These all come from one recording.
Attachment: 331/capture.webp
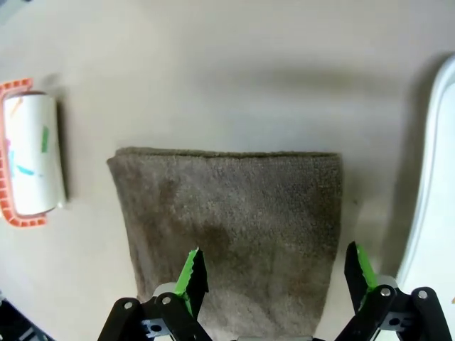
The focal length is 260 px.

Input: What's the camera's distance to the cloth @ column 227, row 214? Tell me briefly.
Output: Estimated at 16.2 cm.
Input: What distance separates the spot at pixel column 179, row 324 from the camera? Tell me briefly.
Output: Estimated at 7.5 cm.
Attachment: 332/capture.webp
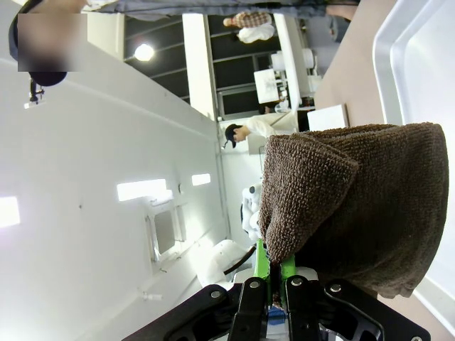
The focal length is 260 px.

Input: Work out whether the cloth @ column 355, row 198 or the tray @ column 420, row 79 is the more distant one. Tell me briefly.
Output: I think the tray.
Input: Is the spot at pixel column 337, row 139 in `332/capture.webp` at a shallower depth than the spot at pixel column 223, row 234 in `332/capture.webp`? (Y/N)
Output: Y
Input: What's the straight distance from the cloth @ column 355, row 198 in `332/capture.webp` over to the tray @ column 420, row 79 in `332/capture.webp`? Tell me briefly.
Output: Roughly 25.4 cm in a straight line.
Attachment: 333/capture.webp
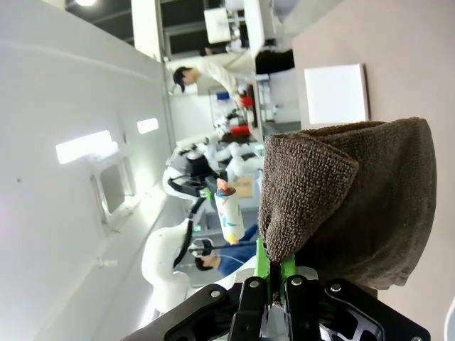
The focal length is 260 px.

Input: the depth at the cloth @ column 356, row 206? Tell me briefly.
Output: I'd estimate 11.5 cm.
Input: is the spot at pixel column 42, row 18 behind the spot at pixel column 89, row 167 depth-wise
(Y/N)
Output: N
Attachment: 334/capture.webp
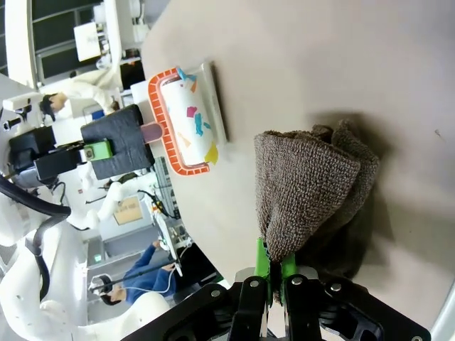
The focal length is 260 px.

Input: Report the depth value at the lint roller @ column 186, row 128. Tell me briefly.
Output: 27.5 cm, roughly.
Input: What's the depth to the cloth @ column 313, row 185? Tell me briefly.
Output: Looks like 10.9 cm.
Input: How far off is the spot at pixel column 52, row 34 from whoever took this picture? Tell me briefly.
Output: I'd say 395.2 cm.
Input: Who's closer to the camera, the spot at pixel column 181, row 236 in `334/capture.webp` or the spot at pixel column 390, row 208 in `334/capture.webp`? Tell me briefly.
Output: The spot at pixel column 390, row 208 in `334/capture.webp`, it seems.
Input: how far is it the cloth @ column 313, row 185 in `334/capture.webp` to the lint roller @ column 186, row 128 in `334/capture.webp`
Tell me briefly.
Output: Roughly 19.3 cm in a straight line.
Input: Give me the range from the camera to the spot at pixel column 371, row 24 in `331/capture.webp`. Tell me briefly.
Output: Somewhere near 11.4 cm.
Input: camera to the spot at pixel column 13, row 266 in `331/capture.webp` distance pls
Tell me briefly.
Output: About 34.2 cm from the camera.
